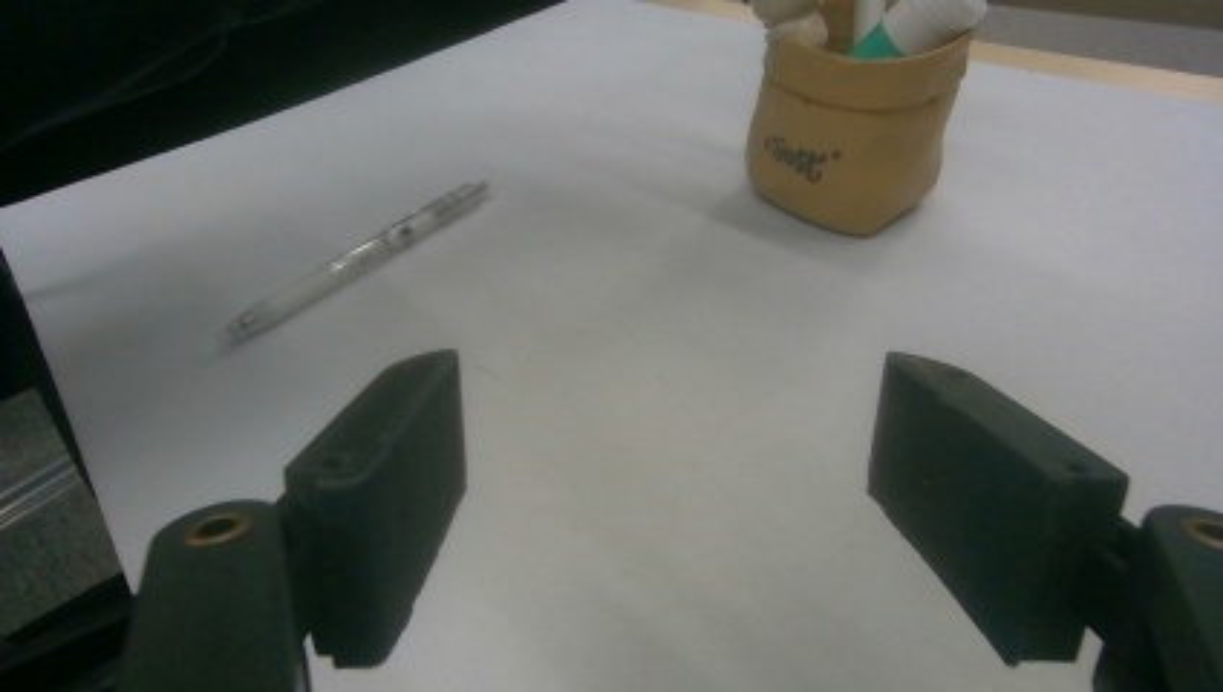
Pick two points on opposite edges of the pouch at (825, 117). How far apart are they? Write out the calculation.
Actual size ≈ 7.6 cm
Opposite edges: (758, 103), (941, 141)
Size in the image = √((941 - 758)² + (141 - 103)²) = 187 px
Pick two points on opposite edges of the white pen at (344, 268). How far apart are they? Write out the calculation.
Actual size ≈ 14.6 cm
Opposite edges: (220, 340), (487, 186)
Size in the image = √((487 - 220)² + (340 - 186)²) = 308 px
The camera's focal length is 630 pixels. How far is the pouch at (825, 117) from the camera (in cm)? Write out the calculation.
Depth = focal length × actual size / size in the image = 630 × 7.6 / 187 = 25.6 cm
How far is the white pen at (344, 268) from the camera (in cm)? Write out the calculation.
Depth = focal length × actual size / size in the image = 630 × 14.6 / 308 = 29.9 cm
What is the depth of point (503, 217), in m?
0.319
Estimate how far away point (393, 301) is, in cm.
27.8
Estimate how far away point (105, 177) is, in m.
0.402
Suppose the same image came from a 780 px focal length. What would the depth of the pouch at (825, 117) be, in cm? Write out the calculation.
Depth = focal length × actual size / size in the image = 780 × 7.6 / 187 = 31.7 cm
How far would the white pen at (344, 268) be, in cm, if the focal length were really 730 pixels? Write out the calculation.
Depth = focal length × actual size / size in the image = 730 × 14.6 / 308 = 34.6 cm
